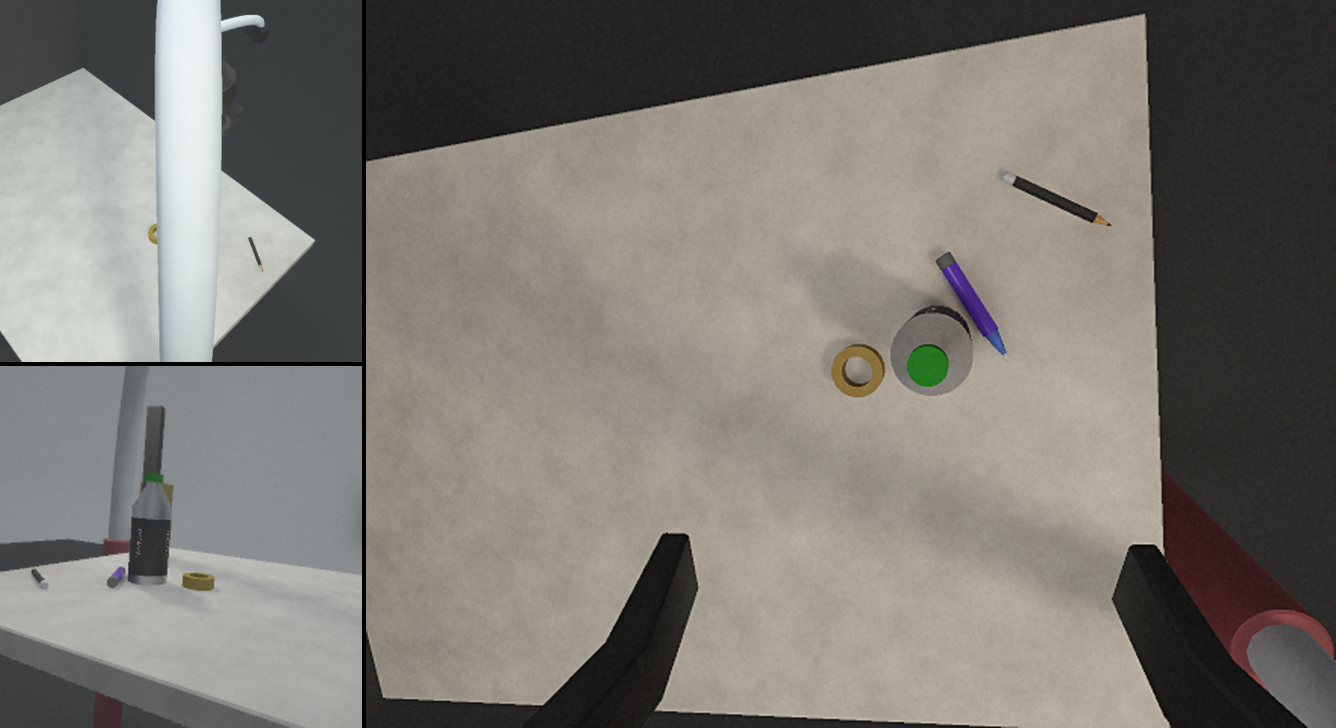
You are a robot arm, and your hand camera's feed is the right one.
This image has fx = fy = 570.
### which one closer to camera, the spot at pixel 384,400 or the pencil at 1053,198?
The pencil at 1053,198

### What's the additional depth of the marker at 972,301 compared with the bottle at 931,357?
14.8 cm

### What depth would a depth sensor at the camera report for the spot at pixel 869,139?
56.6 cm

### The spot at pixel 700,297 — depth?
62.7 cm

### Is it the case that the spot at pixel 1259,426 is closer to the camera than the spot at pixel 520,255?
No

